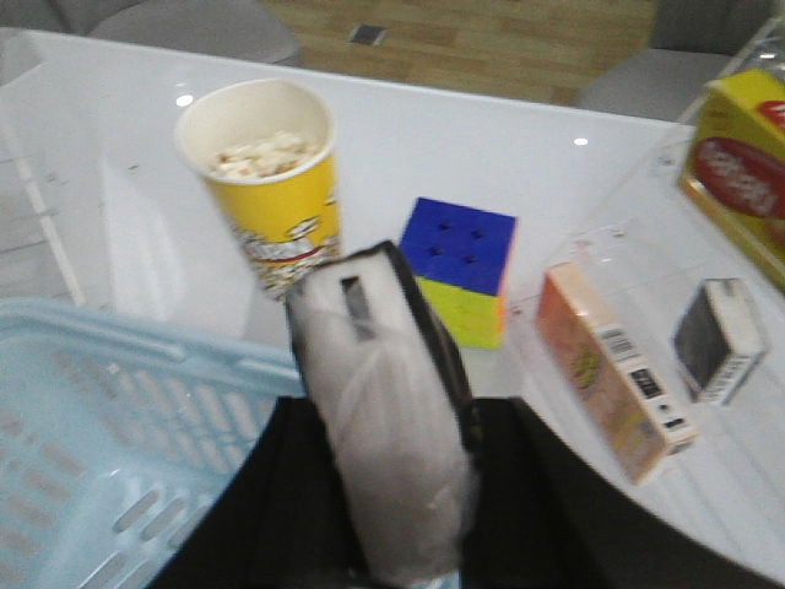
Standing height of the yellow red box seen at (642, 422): 3.5 inches
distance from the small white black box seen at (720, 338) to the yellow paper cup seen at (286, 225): 11.9 inches
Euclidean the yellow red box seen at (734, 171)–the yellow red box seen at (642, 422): 6.8 inches
